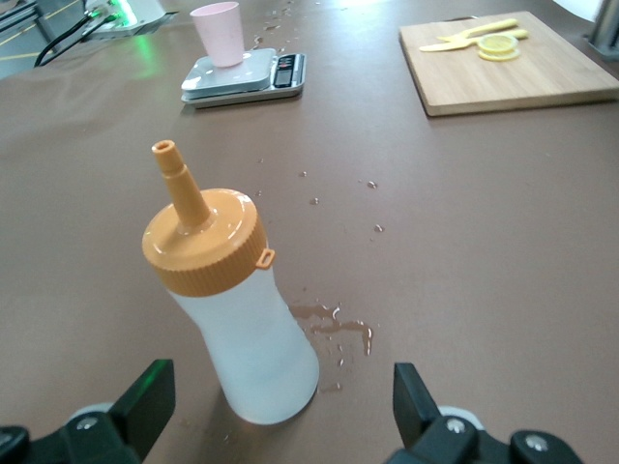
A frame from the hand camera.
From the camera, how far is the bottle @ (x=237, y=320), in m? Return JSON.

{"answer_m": 0.180}

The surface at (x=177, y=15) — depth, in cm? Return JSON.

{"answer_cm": 108.3}

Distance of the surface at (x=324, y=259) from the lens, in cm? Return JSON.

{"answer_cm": 35.1}

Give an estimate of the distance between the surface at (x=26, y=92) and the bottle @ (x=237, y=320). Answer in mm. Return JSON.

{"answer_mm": 902}

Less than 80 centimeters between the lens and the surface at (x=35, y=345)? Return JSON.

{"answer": true}

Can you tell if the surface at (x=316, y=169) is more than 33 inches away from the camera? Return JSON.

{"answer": false}

